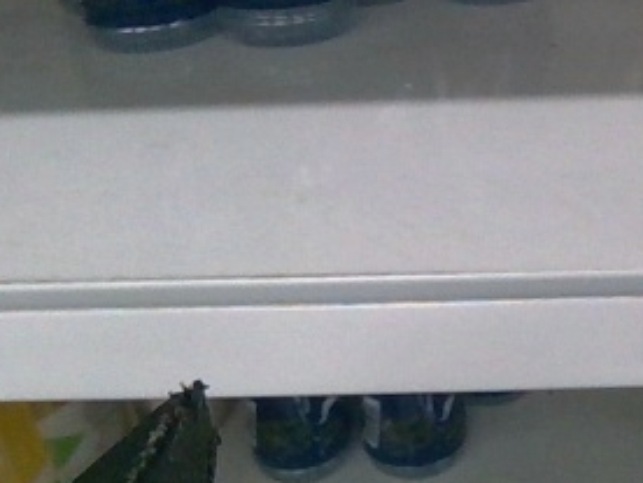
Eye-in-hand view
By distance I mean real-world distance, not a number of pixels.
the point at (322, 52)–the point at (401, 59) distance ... 42mm
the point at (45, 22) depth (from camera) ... 543mm
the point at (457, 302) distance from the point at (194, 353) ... 83mm
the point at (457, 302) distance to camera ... 280mm
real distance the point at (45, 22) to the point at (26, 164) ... 185mm
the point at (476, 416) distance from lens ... 651mm
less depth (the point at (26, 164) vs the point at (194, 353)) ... The point at (194, 353)
